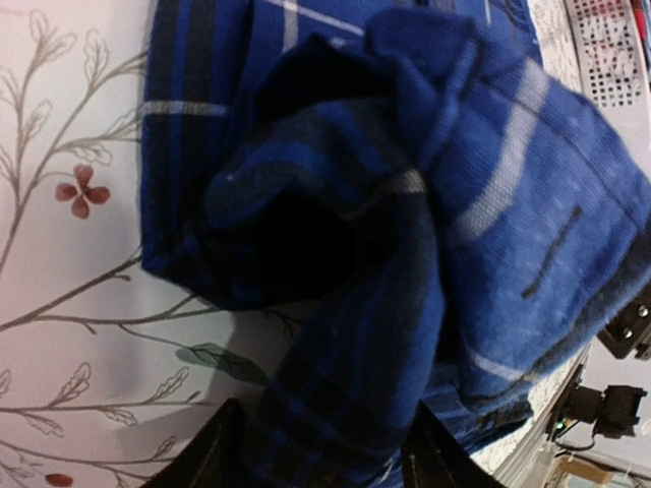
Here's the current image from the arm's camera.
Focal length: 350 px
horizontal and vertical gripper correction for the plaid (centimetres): right: 1.3, then up: 7.3
